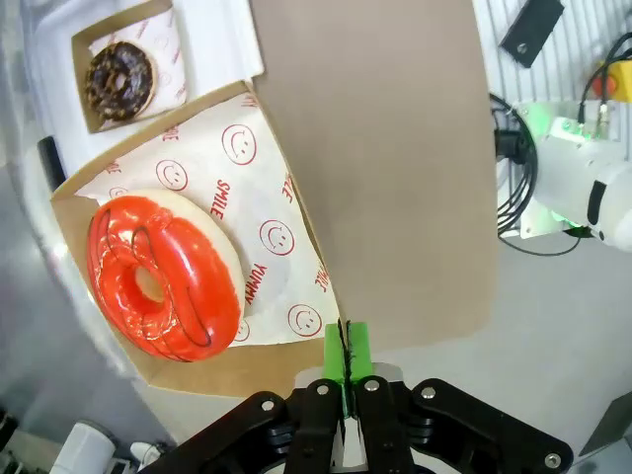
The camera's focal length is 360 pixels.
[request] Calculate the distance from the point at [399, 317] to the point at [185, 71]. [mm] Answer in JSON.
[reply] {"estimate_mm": 423}
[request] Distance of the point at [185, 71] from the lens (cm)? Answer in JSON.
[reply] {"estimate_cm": 35}
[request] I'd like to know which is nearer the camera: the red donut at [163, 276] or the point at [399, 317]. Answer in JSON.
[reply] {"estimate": "red donut at [163, 276]"}
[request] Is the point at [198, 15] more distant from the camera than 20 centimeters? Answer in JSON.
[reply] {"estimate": true}
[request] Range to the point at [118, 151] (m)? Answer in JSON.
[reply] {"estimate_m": 0.15}
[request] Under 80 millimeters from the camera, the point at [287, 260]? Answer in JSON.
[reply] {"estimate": false}
